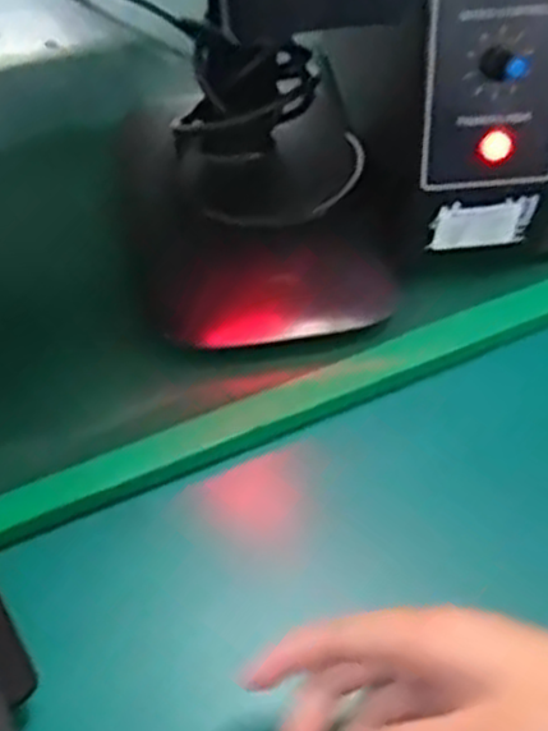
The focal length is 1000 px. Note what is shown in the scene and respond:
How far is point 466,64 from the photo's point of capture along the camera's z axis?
1.460 feet

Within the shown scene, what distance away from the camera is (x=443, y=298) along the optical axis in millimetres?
509

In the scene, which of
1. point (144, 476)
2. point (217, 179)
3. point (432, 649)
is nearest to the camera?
point (432, 649)

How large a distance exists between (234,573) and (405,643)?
394mm

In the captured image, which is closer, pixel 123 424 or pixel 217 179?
pixel 123 424

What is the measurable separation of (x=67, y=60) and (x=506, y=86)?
28.3cm

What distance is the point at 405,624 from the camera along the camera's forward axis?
319mm

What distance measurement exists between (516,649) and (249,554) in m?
0.394

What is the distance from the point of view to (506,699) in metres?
0.303

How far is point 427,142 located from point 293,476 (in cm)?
27.1

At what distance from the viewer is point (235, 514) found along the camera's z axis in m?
0.683

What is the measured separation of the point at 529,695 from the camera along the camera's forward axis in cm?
30.4

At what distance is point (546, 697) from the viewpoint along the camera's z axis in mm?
305

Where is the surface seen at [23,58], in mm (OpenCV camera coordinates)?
(-151, -184, 604)

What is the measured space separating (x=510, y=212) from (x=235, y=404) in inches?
6.18

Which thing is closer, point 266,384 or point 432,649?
point 432,649

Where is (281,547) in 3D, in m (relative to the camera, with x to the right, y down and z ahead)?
(0.005, 0.127, 0.686)

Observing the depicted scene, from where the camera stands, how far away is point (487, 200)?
0.470 metres

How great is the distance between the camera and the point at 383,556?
66.1cm

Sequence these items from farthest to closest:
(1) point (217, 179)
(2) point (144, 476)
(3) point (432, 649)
1. (1) point (217, 179)
2. (2) point (144, 476)
3. (3) point (432, 649)

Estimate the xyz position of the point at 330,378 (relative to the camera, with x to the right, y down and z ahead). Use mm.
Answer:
(26, 7, 465)

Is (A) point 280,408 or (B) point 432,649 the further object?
(A) point 280,408

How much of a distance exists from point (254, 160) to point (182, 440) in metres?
0.163
